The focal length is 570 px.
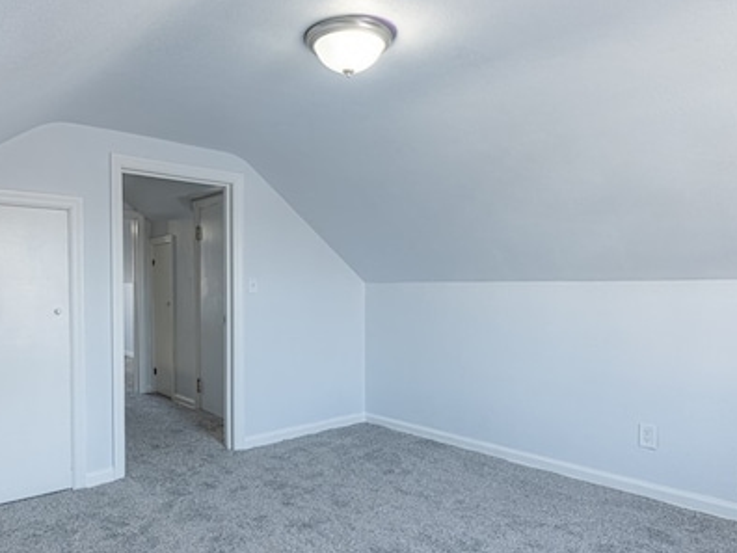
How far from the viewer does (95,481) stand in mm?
3157

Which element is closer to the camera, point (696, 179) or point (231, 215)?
point (696, 179)

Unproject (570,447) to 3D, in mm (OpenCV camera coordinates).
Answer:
(1222, 1058, 3582)

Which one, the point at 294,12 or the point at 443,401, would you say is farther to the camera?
the point at 443,401

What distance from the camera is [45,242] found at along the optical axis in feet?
9.99

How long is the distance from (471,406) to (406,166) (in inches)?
71.6

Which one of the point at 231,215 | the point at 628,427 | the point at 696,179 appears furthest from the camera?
the point at 231,215

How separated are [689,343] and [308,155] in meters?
2.34

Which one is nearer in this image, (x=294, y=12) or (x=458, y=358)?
(x=294, y=12)

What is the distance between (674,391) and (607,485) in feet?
2.20

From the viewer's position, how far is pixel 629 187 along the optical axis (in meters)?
2.75

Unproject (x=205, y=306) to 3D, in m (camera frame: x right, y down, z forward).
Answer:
(-1.46, 0.27, 4.93)

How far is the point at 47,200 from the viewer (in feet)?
10.0

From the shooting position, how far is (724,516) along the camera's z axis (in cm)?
296

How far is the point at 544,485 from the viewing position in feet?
11.1

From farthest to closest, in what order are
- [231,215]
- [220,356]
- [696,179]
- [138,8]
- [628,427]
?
[220,356] → [231,215] → [628,427] → [696,179] → [138,8]

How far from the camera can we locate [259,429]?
13.2 ft

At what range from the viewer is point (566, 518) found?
2888 mm

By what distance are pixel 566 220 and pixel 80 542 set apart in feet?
9.49

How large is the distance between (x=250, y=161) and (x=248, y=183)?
18cm

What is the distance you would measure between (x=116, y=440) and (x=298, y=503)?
1209mm

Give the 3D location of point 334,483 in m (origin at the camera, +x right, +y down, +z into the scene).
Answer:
(-0.21, 1.23, 3.31)

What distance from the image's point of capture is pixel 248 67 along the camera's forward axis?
237cm
